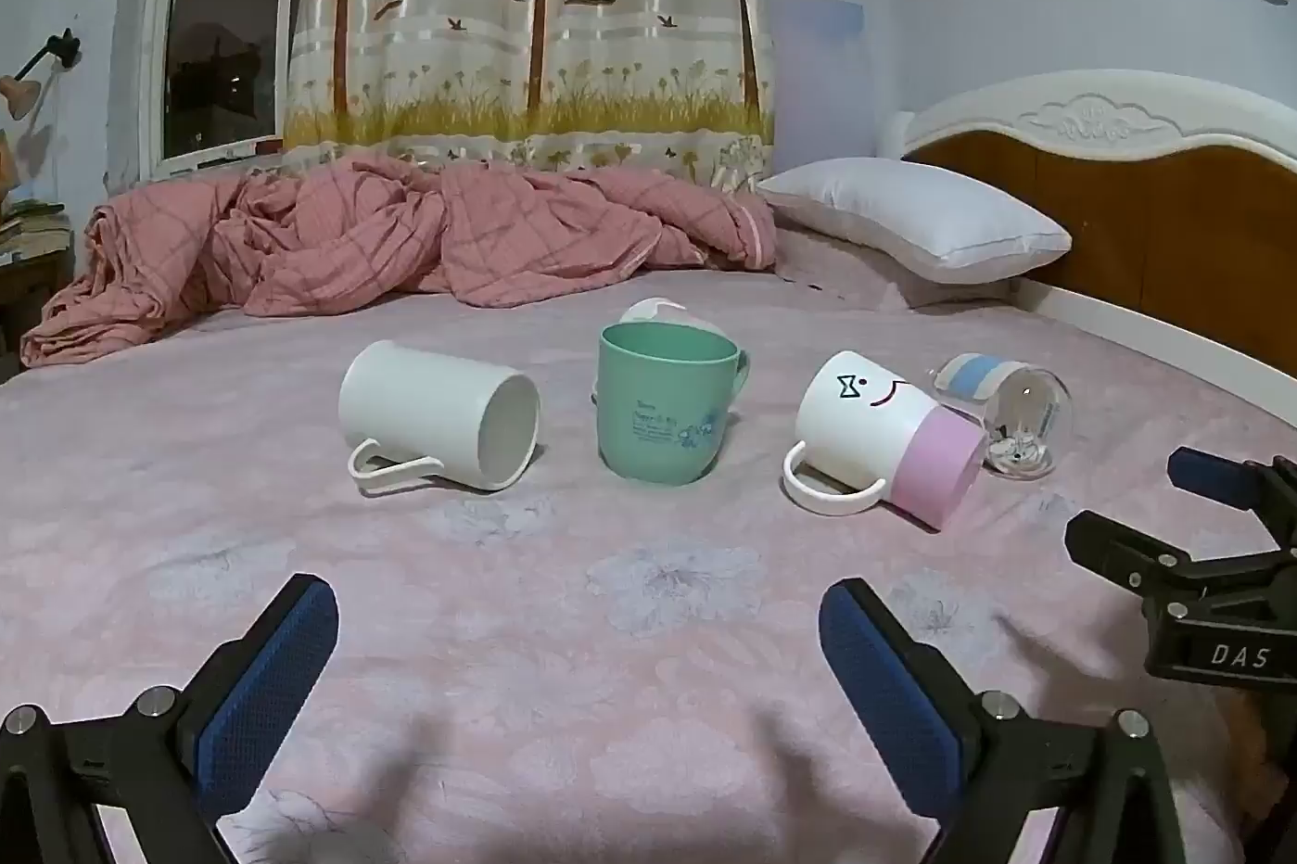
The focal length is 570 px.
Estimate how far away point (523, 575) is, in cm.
25.8
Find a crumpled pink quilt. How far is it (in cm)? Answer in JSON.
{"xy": [412, 240], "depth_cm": 97.0}
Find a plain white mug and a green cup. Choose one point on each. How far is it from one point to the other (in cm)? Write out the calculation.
Plain white mug: at (439, 413), depth: about 32.3 cm
Green cup: at (664, 404), depth: about 33.4 cm
Difference in the image plane: about 13.1 cm
Depth difference = 33.4 - 32.3 = 1.1 cm
Straight-line distance = sqrt(difference in the image plane^2 + depth difference^2) = sqrt(13.1^2 + 1.1^2) = 13.1 cm
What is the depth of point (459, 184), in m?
1.049
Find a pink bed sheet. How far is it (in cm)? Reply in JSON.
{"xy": [578, 676], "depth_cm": 19.4}
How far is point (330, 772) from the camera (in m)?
0.141
